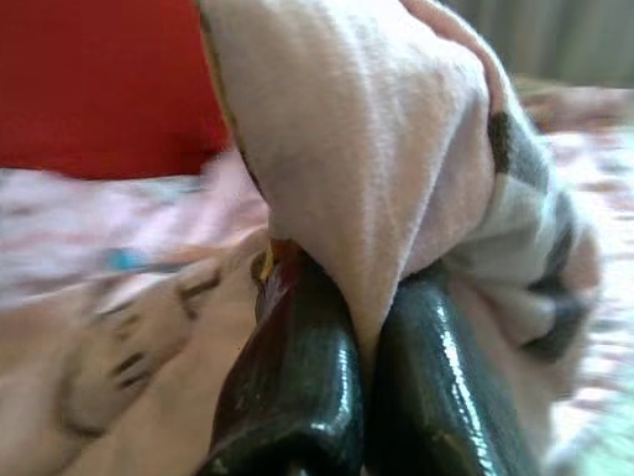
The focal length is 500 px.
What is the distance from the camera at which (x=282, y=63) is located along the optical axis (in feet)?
0.21

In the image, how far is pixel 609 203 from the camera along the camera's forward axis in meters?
0.83

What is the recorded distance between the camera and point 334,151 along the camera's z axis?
65mm

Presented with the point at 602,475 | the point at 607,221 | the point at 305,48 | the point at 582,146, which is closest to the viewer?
the point at 305,48

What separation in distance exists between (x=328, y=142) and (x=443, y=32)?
0.101 feet

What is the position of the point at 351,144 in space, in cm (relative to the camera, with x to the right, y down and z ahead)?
(0.4, -1.2, 6.4)

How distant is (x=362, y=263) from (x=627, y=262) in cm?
68.0

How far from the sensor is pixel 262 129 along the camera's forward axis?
0.221 feet

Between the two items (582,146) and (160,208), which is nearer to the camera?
(160,208)

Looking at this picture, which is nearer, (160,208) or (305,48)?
(305,48)

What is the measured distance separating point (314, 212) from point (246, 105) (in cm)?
1.7

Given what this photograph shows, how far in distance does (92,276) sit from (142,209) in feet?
0.32

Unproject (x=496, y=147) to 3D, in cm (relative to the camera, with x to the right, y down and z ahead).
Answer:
(2.9, -1.5, 8.1)

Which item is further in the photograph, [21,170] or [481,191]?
[21,170]

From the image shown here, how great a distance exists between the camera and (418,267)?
0.07 metres

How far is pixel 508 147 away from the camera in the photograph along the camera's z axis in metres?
0.08

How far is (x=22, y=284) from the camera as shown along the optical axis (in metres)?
0.40

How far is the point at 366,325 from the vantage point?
64 millimetres

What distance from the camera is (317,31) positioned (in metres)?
0.07

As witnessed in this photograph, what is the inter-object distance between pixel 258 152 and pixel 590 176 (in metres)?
0.95

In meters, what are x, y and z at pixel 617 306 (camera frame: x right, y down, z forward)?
(0.346, 0.079, 0.564)

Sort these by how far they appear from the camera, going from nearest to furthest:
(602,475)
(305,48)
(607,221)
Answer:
(305,48) < (602,475) < (607,221)
